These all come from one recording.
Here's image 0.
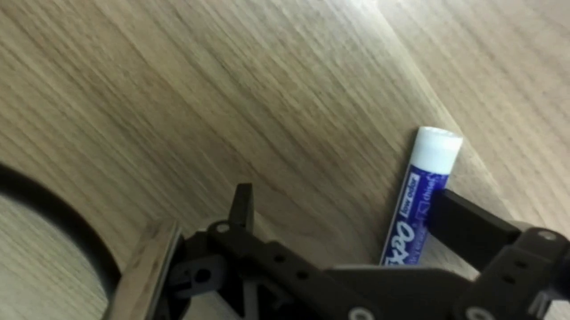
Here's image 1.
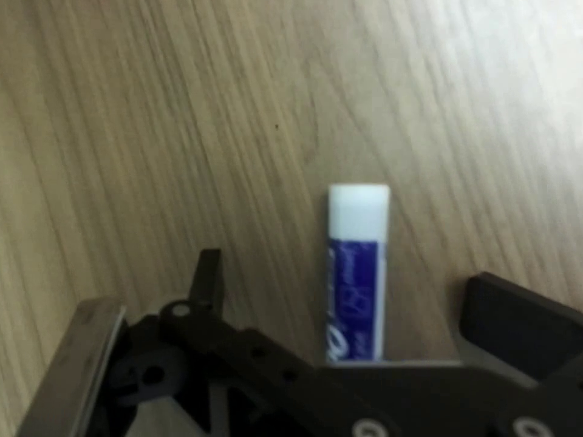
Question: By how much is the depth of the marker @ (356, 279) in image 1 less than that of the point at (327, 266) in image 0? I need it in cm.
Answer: 4.0 cm

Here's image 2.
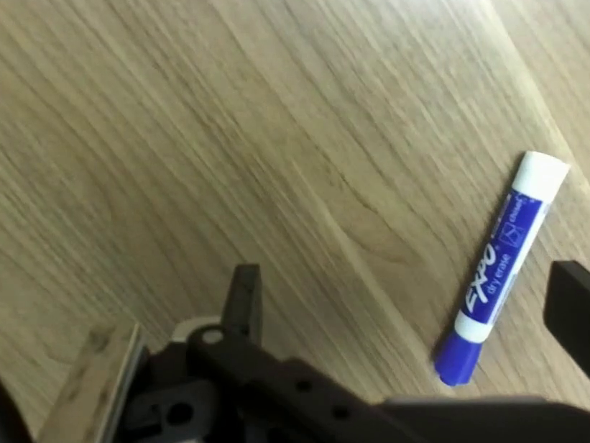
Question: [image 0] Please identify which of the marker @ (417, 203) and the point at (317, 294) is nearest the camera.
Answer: the point at (317, 294)

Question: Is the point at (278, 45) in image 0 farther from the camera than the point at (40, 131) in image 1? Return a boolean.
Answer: false

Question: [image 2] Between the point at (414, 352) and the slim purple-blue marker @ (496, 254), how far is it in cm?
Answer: about 7.1 cm

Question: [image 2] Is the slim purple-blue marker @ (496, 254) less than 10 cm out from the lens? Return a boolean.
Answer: false

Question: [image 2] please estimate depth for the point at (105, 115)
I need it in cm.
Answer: about 24.9 cm

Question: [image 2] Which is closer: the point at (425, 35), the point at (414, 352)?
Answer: the point at (425, 35)

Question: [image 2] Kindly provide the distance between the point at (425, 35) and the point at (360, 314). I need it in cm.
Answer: about 13.8 cm

